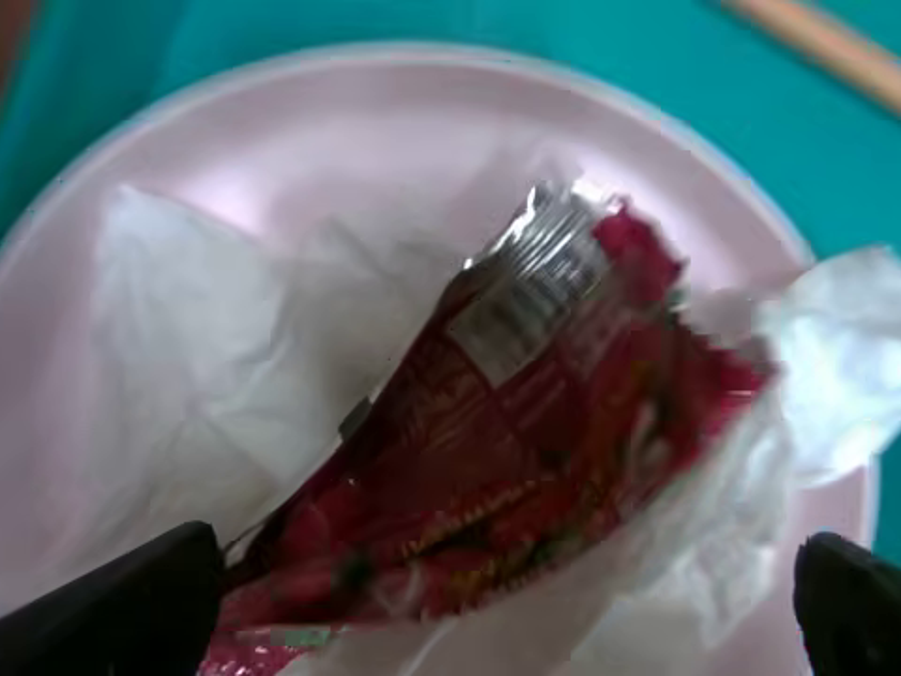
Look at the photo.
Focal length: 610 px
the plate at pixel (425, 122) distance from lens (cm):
11.5
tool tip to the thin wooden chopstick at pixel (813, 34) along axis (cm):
7.5
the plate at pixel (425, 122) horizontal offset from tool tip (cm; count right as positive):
-1.6
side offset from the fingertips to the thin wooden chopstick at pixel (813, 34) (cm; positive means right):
6.6
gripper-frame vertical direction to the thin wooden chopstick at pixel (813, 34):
up
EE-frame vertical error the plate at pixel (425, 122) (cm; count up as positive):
5.8
